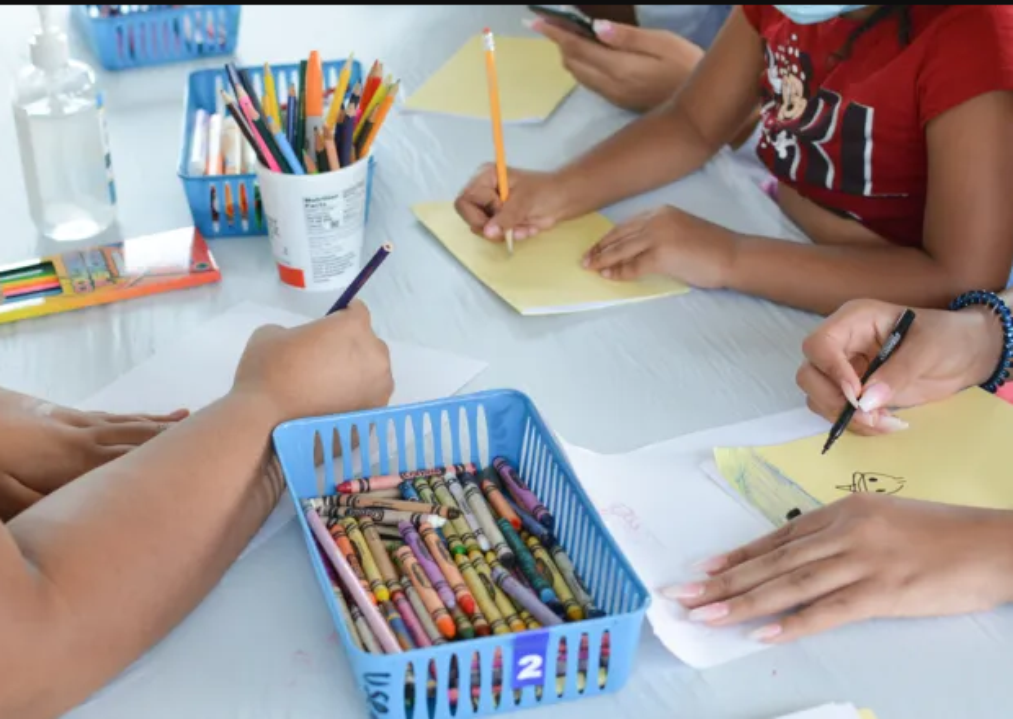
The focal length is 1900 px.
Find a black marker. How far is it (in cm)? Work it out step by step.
Position in the image: (870, 371)
Opposite edges: (822, 453), (912, 311)
Size in the image = √((912 − 822)² + (453 − 311)²) = 168 px
True size ≈ 12.5 cm
Distance from the camera = focal length × true size ÷ size in the image = 1900 × 12.5 ÷ 168 = 141.4 cm
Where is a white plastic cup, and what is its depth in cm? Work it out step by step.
Position in the image: (317, 224)
Opposite edges: (316, 290), (319, 174)
Size in the image = √((319 − 316)² + (290 − 174)²) = 116 px
True size ≈ 9.4 cm
Distance from the camera = focal length × true size ÷ size in the image = 1900 × 9.4 ÷ 116 = 154.0 cm
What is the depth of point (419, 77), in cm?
194.5
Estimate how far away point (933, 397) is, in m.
1.43
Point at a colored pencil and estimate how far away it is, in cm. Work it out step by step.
Position in the image: (497, 123)
Opposite edges: (487, 28), (512, 254)
Size in the image = √((512 − 487)² + (254 − 28)²) = 227 px
True size ≈ 19.2 cm
Distance from the camera = focal length × true size ÷ size in the image = 1900 × 19.2 ÷ 227 = 160.7 cm
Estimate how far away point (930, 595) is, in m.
1.25
